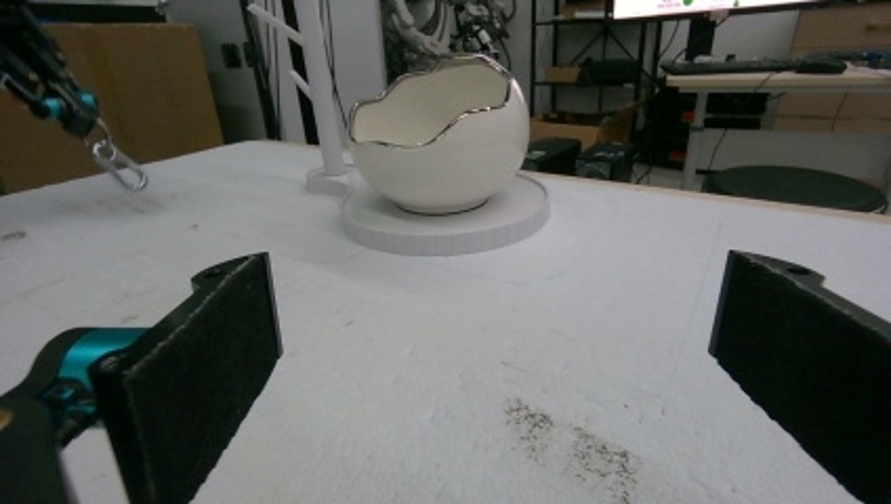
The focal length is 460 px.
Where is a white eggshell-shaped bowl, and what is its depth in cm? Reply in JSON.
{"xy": [406, 158], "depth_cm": 28.8}
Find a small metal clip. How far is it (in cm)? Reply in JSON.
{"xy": [104, 154], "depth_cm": 42.5}
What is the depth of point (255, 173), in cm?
53.4
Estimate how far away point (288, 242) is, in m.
0.336
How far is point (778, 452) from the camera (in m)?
0.149
